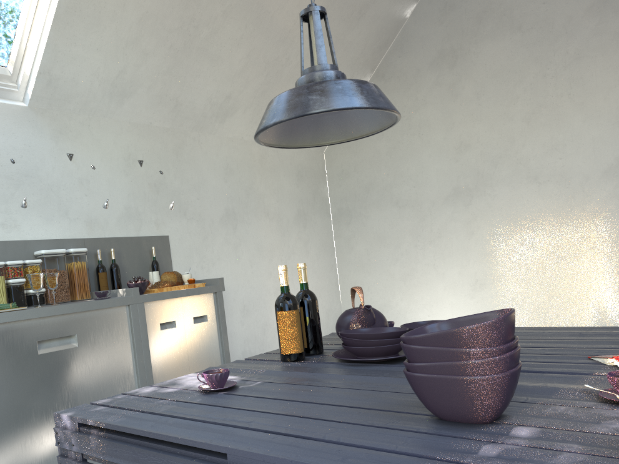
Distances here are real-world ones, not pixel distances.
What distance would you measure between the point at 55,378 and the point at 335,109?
2.28 meters

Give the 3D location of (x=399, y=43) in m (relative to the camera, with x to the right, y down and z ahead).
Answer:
(0.89, -1.86, 5.77)

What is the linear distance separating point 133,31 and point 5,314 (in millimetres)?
2103

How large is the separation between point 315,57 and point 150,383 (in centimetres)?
240

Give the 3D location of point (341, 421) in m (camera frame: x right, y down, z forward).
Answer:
(0.06, 0.40, 1.15)

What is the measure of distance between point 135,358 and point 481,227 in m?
3.47

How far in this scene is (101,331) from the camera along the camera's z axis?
3.09 m

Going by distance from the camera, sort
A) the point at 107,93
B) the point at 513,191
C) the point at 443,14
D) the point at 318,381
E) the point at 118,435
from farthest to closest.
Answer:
the point at 443,14
the point at 513,191
the point at 107,93
the point at 318,381
the point at 118,435

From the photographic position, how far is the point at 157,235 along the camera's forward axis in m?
4.21

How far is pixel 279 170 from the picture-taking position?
560 centimetres

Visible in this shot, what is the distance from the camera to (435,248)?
220 inches

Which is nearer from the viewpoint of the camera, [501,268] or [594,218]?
[594,218]

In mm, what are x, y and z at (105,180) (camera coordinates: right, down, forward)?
(-1481, -379, 3895)

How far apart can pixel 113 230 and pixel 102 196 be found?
0.83ft

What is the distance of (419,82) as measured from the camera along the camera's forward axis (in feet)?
18.6

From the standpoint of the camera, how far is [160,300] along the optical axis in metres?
3.44

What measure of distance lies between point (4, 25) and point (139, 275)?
6.03ft

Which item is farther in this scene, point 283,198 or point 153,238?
point 283,198

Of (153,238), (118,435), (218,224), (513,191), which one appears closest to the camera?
(118,435)

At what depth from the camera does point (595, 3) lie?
4811 millimetres

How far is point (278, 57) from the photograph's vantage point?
481cm

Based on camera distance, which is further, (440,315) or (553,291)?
(440,315)

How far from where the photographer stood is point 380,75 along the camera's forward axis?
19.4 ft
